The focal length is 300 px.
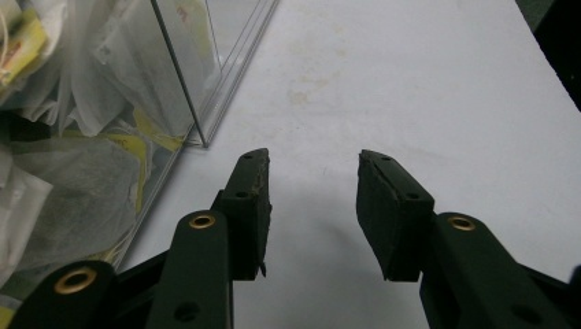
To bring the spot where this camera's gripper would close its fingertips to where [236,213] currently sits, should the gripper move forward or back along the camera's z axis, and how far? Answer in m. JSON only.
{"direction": "back", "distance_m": 0.040}

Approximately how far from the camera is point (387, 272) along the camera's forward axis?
0.077 metres

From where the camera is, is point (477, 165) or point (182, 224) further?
point (477, 165)

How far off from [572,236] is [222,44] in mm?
208

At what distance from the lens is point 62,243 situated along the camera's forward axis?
8.8cm

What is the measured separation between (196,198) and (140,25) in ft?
0.229

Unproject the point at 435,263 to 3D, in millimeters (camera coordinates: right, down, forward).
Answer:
(33, 23, 68)

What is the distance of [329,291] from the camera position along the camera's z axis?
0.108m

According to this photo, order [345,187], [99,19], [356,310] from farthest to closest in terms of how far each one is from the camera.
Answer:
[345,187] > [356,310] > [99,19]

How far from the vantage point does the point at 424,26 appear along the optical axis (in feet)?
0.686

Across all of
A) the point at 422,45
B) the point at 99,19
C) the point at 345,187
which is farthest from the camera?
the point at 422,45

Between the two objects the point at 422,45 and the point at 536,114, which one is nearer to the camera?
the point at 536,114

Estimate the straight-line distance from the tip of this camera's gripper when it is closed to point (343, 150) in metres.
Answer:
0.040

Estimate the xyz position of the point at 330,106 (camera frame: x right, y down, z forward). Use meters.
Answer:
(0.022, -0.032, 0.163)

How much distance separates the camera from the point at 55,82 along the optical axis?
76 mm

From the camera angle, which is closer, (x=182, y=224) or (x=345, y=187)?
(x=182, y=224)

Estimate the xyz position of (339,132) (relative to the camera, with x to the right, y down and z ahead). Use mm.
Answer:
(25, -16, 152)

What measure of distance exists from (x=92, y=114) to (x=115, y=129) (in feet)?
0.039

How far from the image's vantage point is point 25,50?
0.230 feet

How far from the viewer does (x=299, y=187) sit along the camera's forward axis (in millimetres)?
134

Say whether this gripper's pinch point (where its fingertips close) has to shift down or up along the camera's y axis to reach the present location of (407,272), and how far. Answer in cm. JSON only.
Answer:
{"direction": "down", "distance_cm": 2.1}

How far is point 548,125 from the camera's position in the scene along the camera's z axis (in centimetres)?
15.4

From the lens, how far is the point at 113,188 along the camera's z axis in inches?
4.00

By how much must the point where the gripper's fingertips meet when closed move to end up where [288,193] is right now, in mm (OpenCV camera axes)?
(-10, 7, 20)

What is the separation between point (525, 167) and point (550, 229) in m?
0.031

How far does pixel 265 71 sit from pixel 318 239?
109 millimetres
